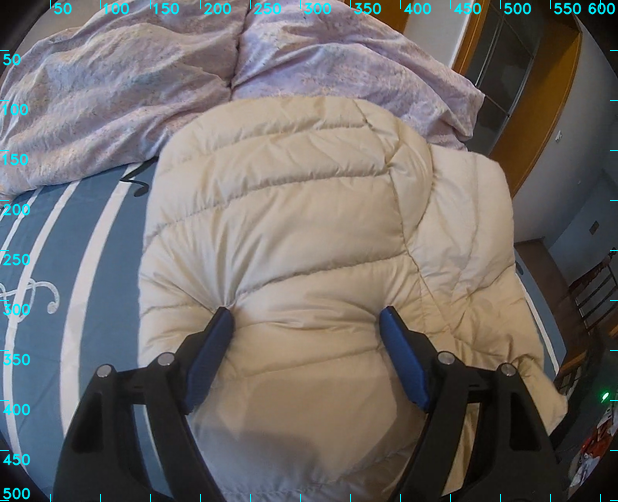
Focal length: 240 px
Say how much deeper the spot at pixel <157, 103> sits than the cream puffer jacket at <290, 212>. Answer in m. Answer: The spot at pixel <157, 103> sits 0.156 meters further back.
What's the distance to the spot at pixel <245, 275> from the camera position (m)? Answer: Maybe 0.112 meters.
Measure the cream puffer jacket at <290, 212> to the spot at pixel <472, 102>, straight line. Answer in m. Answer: I get 0.621 meters.
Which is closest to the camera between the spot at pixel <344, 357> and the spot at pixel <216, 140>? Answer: Should be the spot at pixel <344, 357>.
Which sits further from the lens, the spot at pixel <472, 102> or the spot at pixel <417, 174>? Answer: I think the spot at pixel <472, 102>.
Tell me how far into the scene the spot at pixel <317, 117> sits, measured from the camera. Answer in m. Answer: Estimated at 0.129 meters.
